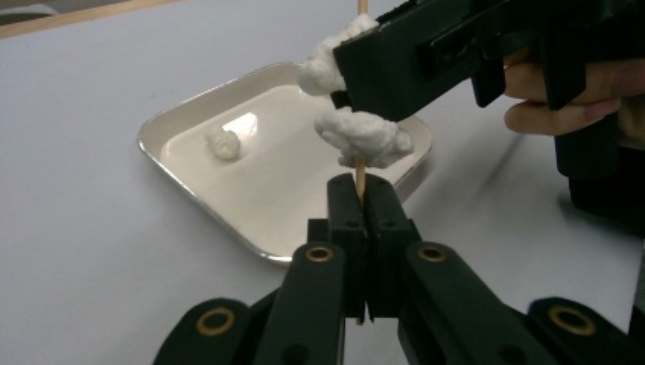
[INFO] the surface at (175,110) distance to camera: 0.223 meters
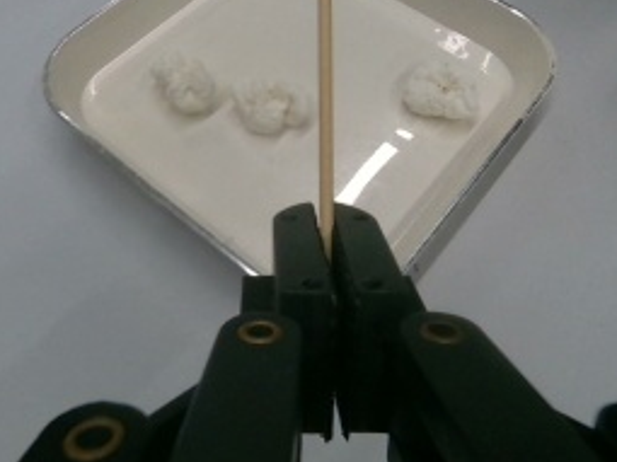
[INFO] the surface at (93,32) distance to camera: 0.194 meters
